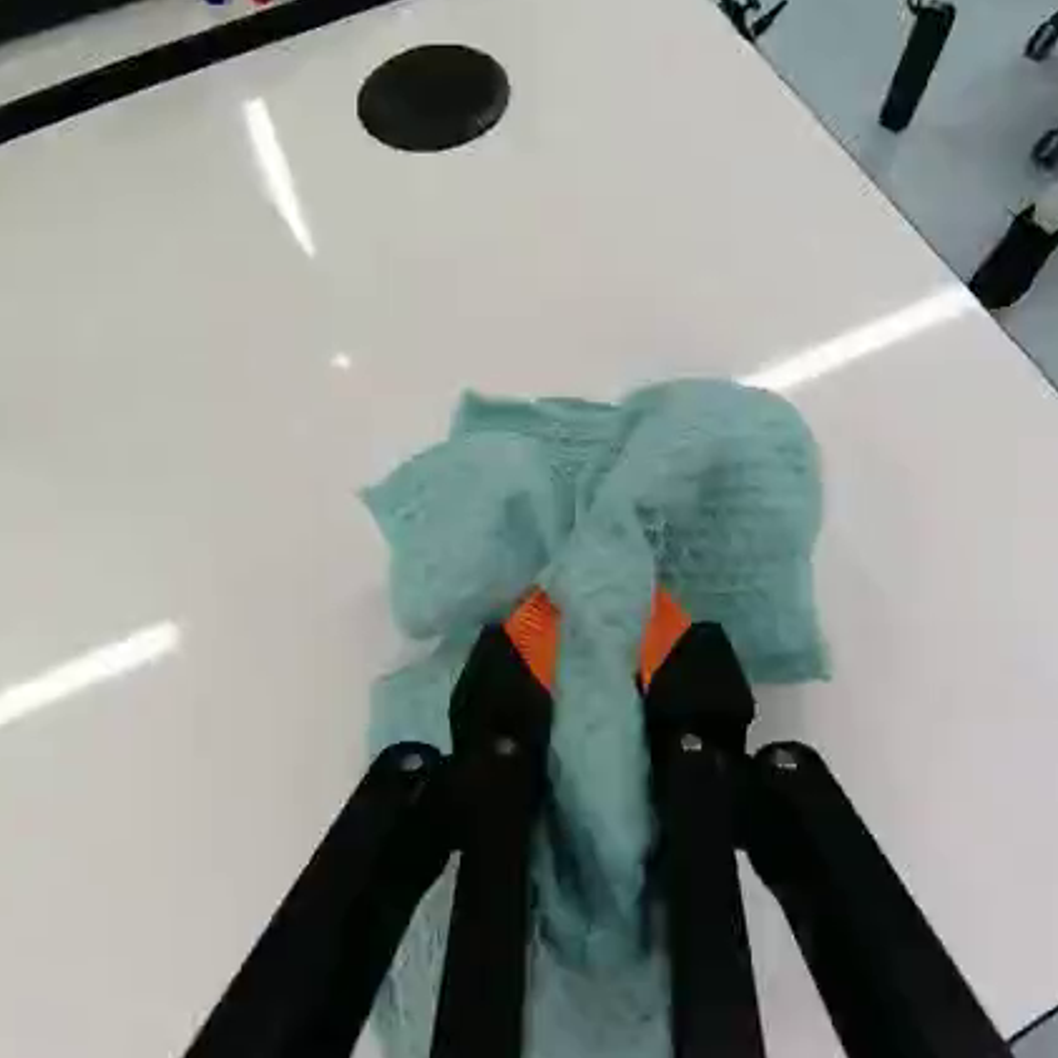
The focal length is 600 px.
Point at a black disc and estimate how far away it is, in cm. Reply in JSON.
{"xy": [433, 99], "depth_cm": 35.3}
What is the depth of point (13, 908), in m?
0.208
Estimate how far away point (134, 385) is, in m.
0.289
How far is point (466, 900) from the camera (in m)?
0.097
